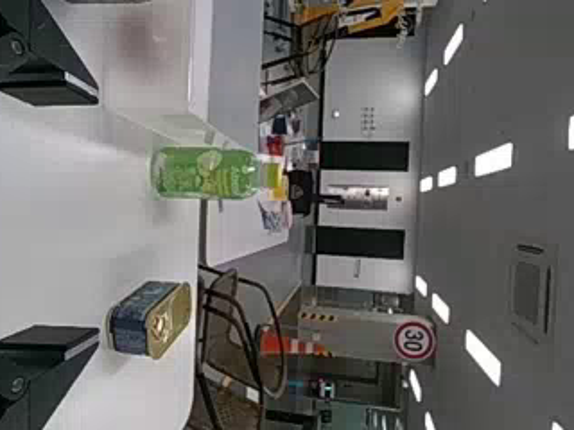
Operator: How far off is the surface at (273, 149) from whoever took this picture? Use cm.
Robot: 137.8 cm.
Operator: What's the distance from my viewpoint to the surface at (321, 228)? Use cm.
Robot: 762.2 cm.
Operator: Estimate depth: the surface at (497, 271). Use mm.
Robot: 4064 mm.
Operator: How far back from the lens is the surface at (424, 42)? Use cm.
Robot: 726.5 cm.
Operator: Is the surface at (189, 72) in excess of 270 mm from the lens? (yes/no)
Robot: Yes.
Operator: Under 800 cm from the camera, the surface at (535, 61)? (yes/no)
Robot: Yes.
